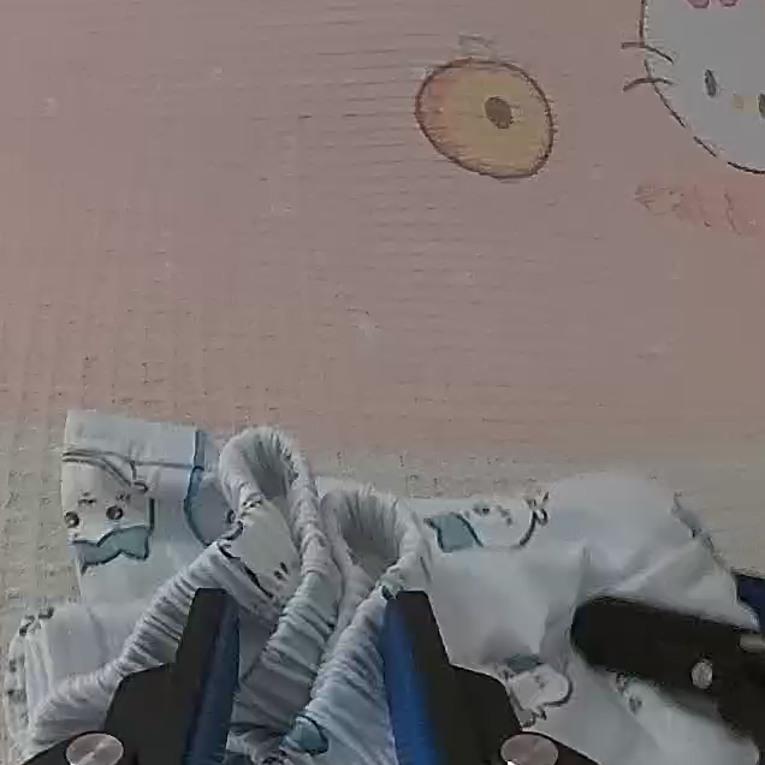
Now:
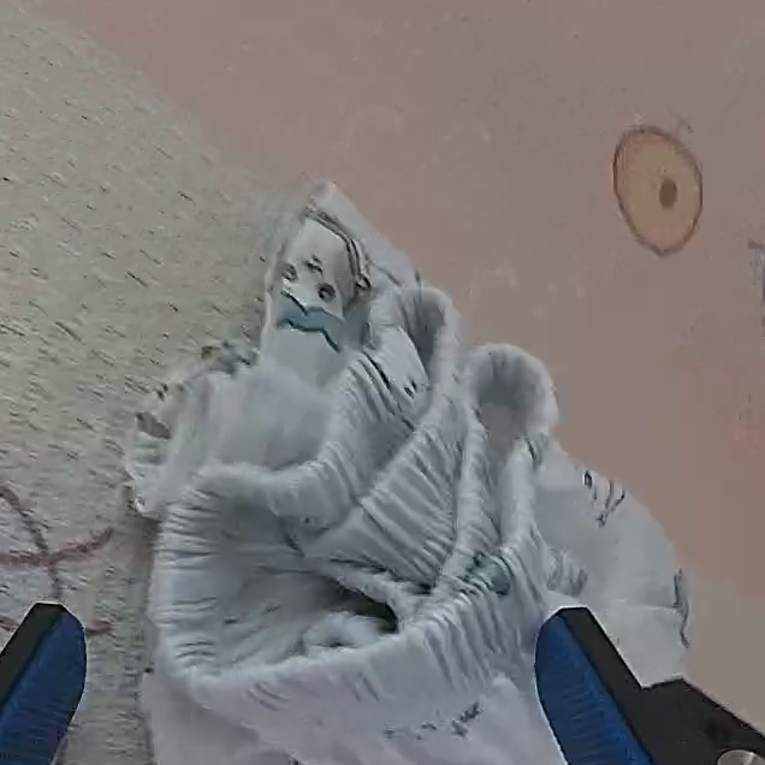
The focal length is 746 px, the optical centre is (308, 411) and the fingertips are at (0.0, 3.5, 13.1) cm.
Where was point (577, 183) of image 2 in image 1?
[405, 176]
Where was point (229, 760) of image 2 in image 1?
out of view
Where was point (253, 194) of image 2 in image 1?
[50, 450]
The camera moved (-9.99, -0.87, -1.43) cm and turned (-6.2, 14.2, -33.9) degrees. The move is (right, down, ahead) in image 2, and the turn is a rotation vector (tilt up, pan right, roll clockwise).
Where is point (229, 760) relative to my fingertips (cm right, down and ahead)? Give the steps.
Same point in image 1: out of view, so can't triangulate
Estimated depth ≈ 13.8 cm
Right of the camera ≈ -1.6 cm
Down from the camera ≈ 7.0 cm
From the fingertips = (right, down, depth) − fingertips = (-1.6, 7.0, 13.8) − (0.0, 3.5, 13.1) = (-1.6, 3.5, 0.7) cm
Between the fingers? no
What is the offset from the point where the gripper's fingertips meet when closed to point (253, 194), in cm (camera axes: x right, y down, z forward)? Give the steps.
Same point in image 1: (50, 450)
Lens distortion: small
Corrected for the turn = (50, 450) rotated by (6.2, -14.2, 33.9) degrees = (-123, 143)
Parallax in x = -123 − 253 = -376 px
Pixels from centre = -123 − 308 = -431 px
Depth = (focal length × move right − pixels from centre × move ahead) ÷ parallax = (746 × (-9.99) − (-431) × (-1.43)) ÷ (-376) = (-7452.54 − 616.33) ÷ (-376) = -8068.87 ÷ (-376) = 21.5 cm
Right of the camera ≈ -1.7 cm
Down from the camera ≈ -6.5 cm
From the fingertips = (right, down, depth) − fingertips = (-1.7, -6.5, 21.5) − (0.0, 3.5, 13.1) = (-1.7, -10.0, 8.4) cm
Between the fingers? no
